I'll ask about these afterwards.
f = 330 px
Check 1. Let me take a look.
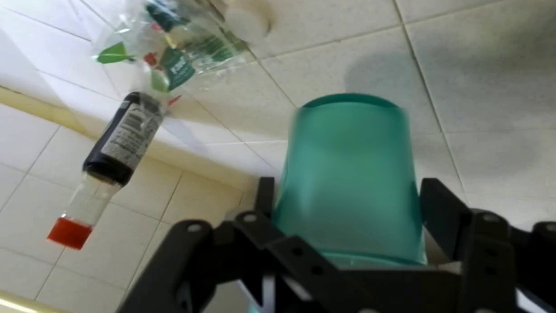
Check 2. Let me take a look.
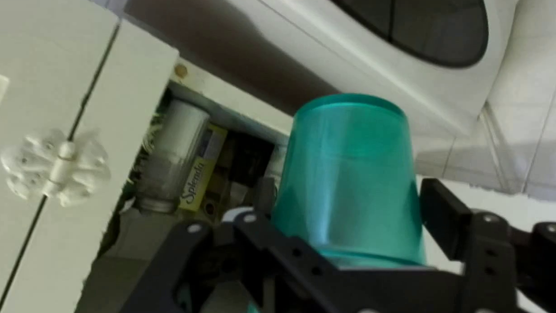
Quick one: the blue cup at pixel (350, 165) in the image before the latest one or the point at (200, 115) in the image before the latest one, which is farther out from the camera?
the point at (200, 115) in the image before the latest one
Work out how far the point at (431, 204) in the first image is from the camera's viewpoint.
around 147mm
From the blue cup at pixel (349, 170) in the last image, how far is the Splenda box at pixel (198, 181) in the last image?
around 414mm
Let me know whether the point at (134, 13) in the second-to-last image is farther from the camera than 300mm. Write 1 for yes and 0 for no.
0
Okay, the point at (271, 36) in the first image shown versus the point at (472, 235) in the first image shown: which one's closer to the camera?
the point at (472, 235) in the first image shown
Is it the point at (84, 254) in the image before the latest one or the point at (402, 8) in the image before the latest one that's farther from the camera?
the point at (84, 254) in the image before the latest one
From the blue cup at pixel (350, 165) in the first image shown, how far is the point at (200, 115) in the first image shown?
around 266mm
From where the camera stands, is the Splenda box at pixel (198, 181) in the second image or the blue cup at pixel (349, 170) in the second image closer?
the blue cup
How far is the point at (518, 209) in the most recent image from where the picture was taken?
around 346mm
